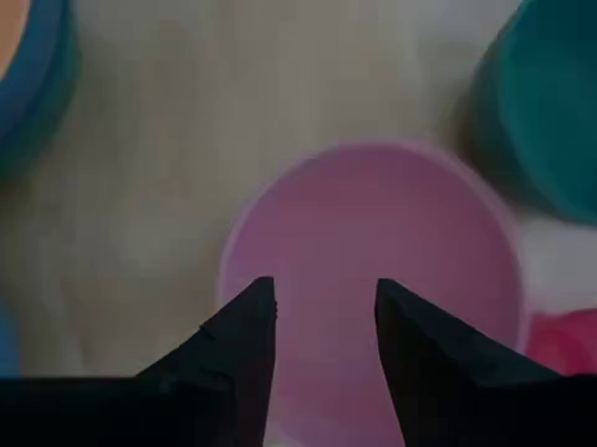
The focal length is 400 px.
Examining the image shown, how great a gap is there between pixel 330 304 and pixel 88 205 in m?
0.16

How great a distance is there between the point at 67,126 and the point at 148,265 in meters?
0.10

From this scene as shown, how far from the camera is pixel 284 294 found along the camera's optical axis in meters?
0.25

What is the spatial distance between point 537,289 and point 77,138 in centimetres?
31.5

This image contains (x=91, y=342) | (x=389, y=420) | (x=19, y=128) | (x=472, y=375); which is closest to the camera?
(x=472, y=375)

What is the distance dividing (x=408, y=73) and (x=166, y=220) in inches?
7.33

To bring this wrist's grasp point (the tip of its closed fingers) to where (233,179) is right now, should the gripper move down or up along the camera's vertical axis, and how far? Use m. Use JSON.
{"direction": "up", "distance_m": 0.046}

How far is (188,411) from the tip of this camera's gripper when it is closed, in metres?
0.07

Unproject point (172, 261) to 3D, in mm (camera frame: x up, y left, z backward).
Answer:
(-23, 75, -238)

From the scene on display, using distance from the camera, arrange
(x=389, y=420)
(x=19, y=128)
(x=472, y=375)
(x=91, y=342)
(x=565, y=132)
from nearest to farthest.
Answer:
(x=472, y=375), (x=19, y=128), (x=389, y=420), (x=91, y=342), (x=565, y=132)

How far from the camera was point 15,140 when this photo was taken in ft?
0.56

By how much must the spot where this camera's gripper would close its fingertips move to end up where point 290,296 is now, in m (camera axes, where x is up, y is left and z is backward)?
(-0.025, 0.011, -0.138)

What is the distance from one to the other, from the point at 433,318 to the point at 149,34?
0.803 ft

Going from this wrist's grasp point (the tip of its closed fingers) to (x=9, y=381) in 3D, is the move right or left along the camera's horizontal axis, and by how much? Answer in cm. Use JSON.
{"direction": "left", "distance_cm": 3.2}

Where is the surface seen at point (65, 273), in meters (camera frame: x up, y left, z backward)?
(-0.029, 0.135, -0.226)

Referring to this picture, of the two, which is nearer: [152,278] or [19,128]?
[19,128]

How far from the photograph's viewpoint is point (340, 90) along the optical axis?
0.27 meters

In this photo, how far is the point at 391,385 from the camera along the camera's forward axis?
0.09 meters

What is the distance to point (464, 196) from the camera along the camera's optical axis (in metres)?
0.21

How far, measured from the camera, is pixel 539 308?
0.28 metres

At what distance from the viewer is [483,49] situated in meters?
0.29

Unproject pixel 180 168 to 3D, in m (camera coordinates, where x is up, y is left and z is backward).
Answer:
(0.034, 0.072, -0.243)

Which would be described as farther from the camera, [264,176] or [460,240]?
[264,176]

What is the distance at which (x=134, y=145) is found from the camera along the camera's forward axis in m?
0.24

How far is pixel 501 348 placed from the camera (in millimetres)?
66

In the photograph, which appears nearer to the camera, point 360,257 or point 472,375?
point 472,375

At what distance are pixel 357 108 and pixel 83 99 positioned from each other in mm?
170
